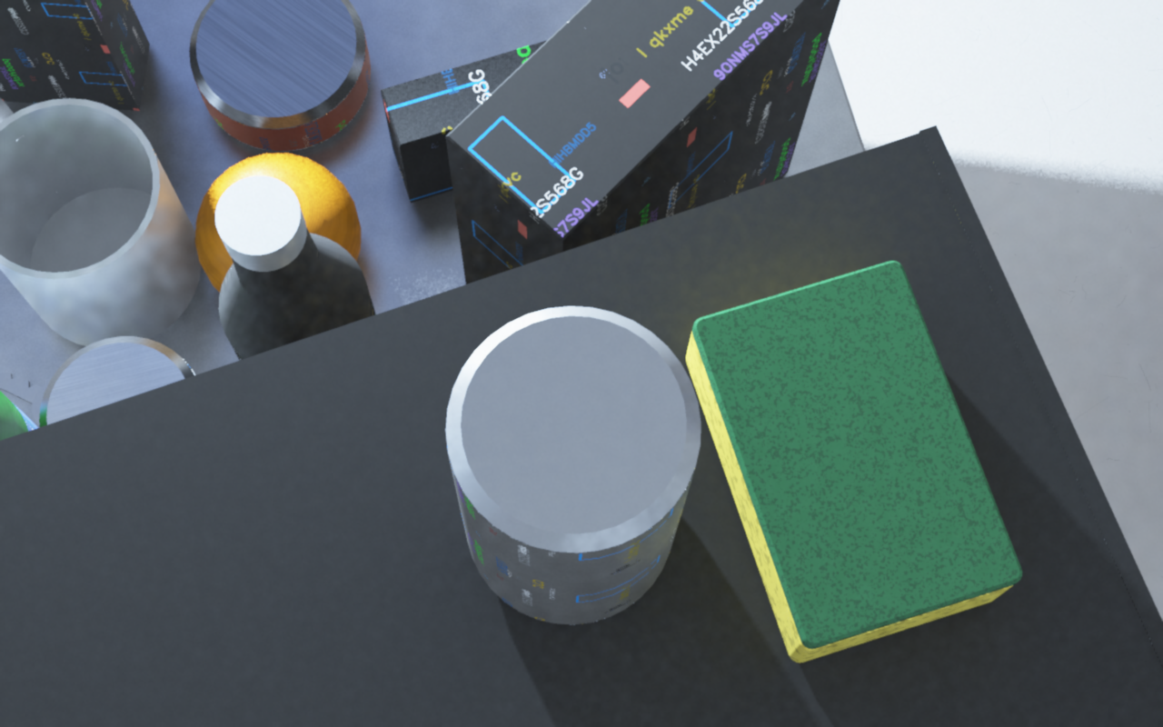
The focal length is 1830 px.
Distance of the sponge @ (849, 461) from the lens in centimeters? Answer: 55.6 centimeters
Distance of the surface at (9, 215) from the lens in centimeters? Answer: 84.2 centimeters
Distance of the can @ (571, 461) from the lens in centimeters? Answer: 46.6 centimeters
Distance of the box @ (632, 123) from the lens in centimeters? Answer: 67.6 centimeters
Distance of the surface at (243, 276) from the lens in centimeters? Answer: 67.3 centimeters
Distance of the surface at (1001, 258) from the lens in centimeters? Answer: 177.6 centimeters
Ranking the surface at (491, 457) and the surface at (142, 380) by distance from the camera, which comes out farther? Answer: the surface at (142, 380)
